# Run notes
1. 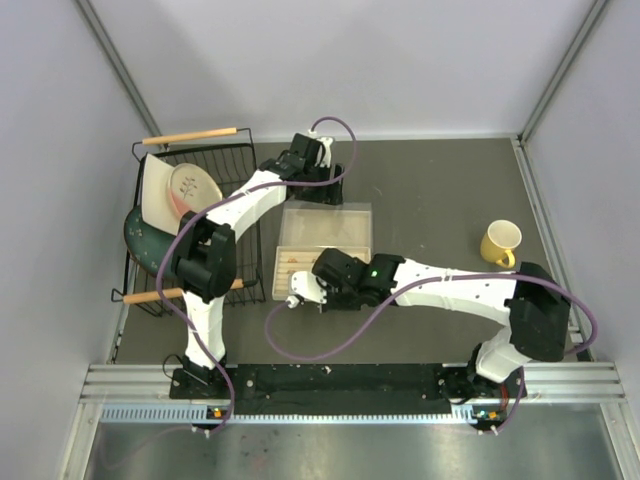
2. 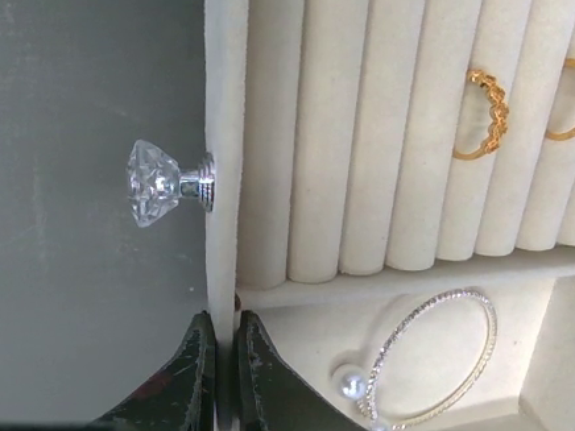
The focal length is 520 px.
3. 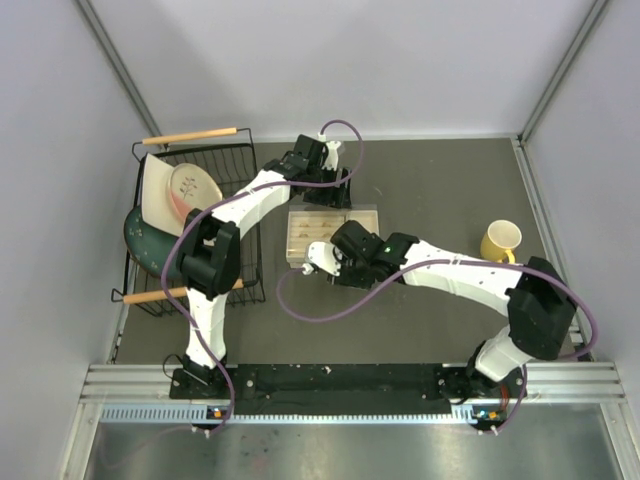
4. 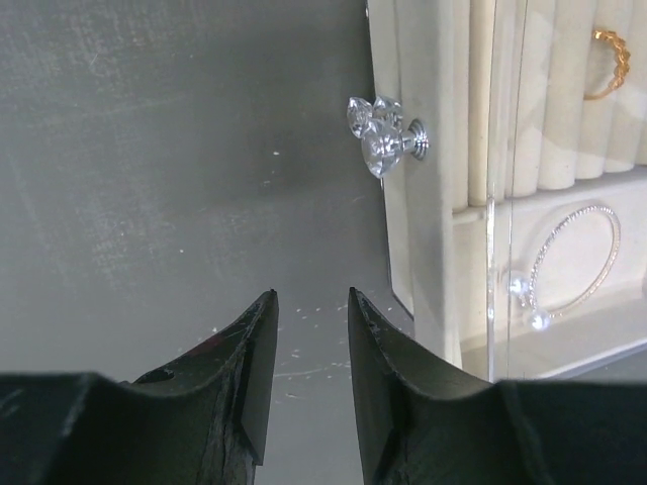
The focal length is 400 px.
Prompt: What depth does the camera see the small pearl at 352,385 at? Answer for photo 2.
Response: 206mm

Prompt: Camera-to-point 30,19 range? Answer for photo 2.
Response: 175mm

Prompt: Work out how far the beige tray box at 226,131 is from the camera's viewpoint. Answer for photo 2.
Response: 118mm

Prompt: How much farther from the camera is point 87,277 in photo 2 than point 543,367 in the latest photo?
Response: 39mm

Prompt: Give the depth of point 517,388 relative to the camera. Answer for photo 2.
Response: 237mm

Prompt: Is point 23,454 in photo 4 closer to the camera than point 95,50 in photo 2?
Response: yes

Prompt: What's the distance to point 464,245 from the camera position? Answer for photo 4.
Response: 151mm

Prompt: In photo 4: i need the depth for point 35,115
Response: 172mm

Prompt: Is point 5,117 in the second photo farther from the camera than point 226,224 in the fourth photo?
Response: no

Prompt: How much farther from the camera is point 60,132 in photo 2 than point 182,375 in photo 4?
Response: 118mm

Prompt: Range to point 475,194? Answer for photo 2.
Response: 192mm

